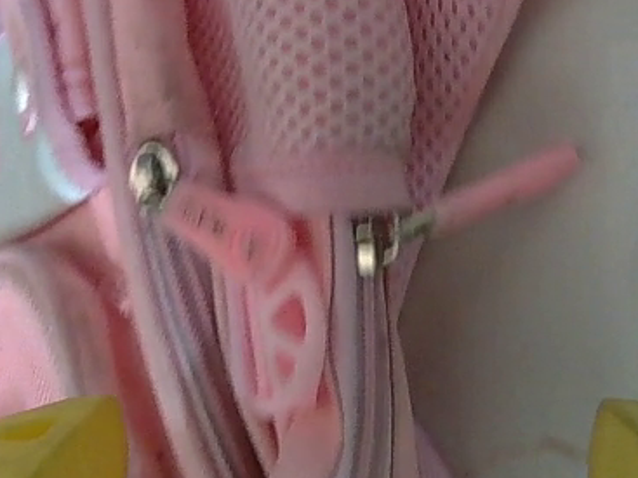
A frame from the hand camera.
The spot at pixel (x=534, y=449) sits 13.6 cm from the camera.
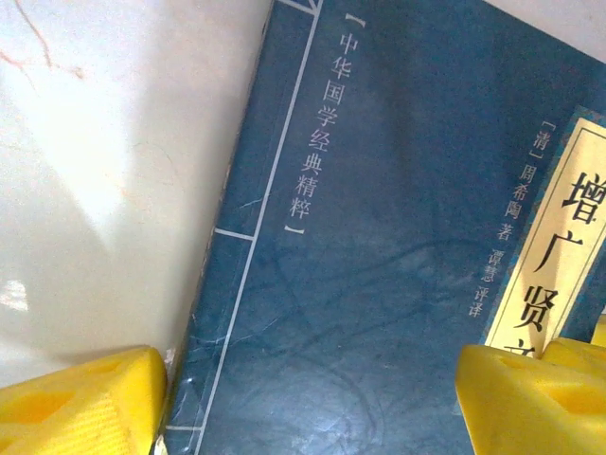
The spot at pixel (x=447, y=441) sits 11.7 cm from the camera.
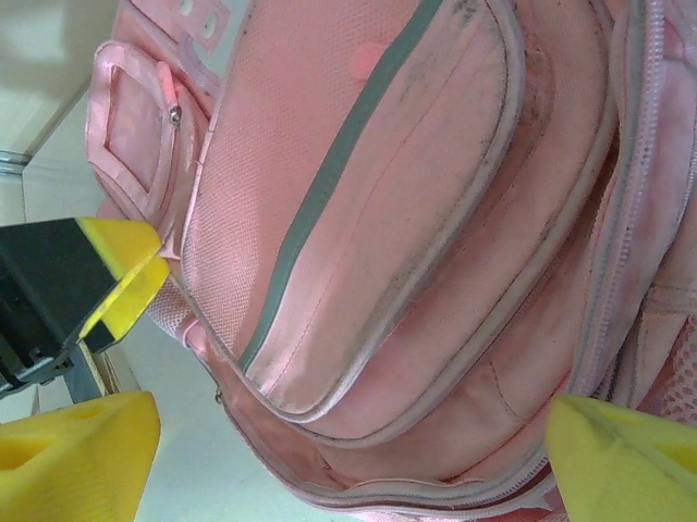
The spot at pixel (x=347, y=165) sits 16.5 cm from the camera.
